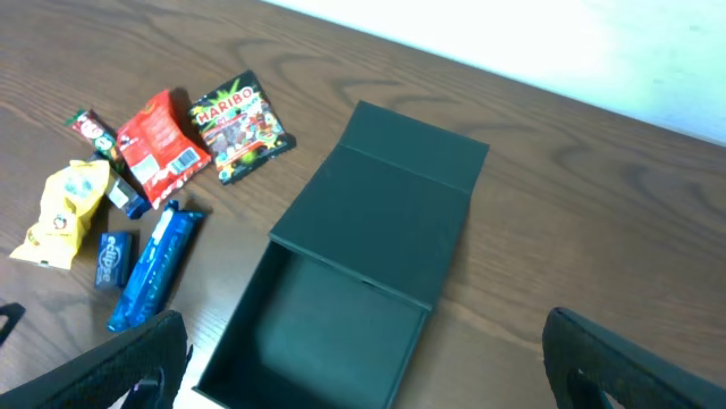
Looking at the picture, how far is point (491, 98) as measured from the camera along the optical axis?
1.761ft

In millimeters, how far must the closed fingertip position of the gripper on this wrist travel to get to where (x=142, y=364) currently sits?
49

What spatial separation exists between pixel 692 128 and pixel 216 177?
0.670m

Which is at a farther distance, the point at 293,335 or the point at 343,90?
the point at 343,90

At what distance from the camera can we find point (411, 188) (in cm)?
49.7

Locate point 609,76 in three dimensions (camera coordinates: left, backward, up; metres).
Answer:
(-0.332, -0.484, 0.167)

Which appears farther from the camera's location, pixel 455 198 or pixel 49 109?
pixel 49 109

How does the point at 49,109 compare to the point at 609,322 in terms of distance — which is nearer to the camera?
the point at 609,322

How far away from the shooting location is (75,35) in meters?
0.650

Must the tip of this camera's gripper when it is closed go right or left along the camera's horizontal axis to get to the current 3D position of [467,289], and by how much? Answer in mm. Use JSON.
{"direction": "right", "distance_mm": 137}

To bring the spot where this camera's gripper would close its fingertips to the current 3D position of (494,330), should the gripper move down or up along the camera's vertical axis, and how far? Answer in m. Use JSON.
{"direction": "down", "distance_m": 0.121}

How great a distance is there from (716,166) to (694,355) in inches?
9.59

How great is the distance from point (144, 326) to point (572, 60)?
1.861 feet

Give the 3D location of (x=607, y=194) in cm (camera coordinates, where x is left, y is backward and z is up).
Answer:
(-32.6, -48.1, 1.0)

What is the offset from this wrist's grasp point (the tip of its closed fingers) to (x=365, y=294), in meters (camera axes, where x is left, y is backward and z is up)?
(-0.008, -0.380, -0.084)

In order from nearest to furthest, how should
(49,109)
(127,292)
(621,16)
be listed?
(621,16), (127,292), (49,109)

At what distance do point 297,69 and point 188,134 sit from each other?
0.197 metres

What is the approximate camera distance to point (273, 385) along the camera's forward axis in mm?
455

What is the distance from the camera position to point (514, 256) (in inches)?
18.56

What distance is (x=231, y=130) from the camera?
1.790 feet

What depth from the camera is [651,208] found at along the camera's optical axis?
1.545 feet

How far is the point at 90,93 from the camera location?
2.004 ft

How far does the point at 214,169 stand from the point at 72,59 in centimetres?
36.0

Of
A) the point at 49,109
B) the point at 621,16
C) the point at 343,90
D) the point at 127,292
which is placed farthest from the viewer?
the point at 49,109

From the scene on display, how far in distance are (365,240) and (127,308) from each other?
12.60 inches

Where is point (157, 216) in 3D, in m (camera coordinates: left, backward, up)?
(0.297, -0.536, -0.020)

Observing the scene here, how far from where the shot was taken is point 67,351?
0.494 meters
